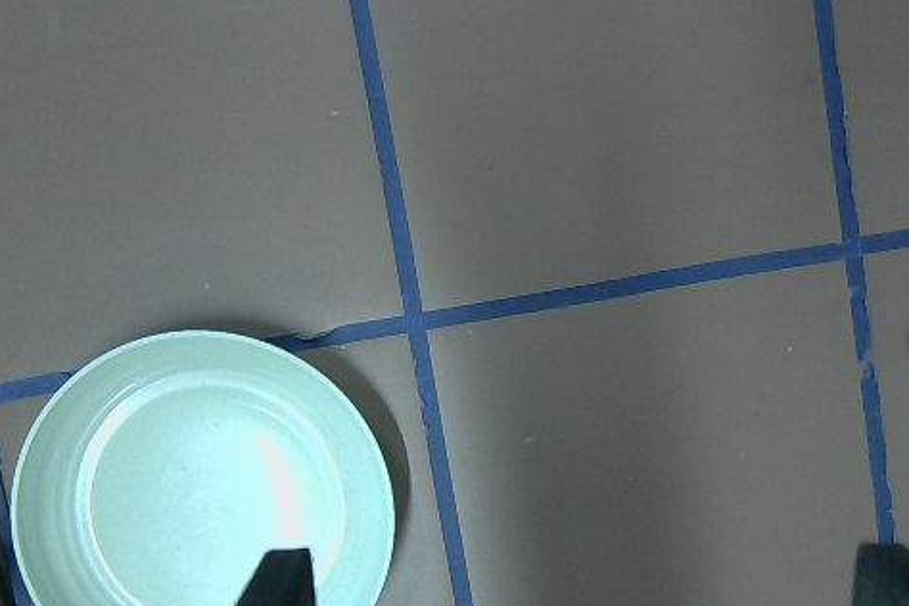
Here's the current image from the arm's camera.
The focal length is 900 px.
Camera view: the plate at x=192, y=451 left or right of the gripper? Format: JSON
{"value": "left"}
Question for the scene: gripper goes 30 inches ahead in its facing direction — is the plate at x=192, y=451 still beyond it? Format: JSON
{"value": false}
